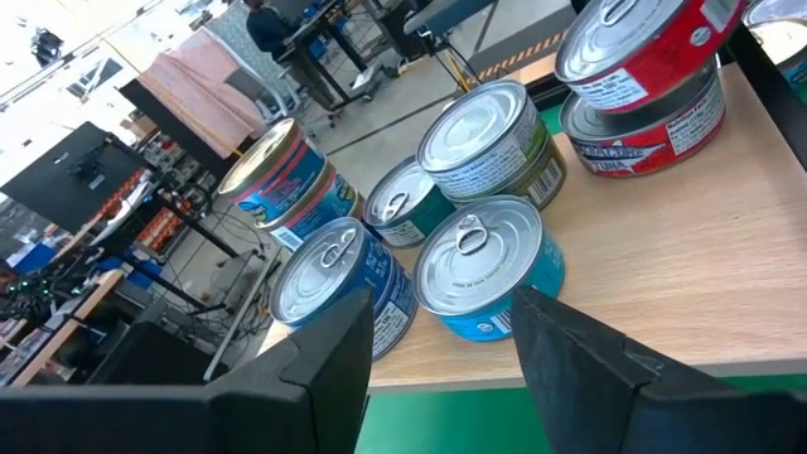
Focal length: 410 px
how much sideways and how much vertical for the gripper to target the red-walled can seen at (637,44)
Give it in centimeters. 9.6 cm right, 7.2 cm up
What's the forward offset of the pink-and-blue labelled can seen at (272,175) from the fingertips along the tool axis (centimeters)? 20.8 cm
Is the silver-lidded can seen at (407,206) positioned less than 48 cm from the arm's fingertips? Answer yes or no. yes
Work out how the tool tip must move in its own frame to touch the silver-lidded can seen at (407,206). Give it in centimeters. 1.0 cm left, 3.4 cm down, 20.7 cm forward
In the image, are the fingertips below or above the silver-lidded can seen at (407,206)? below
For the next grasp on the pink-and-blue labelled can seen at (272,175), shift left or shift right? left
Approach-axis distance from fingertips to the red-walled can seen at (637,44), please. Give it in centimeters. 10.9 cm
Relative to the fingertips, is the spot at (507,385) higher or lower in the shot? lower
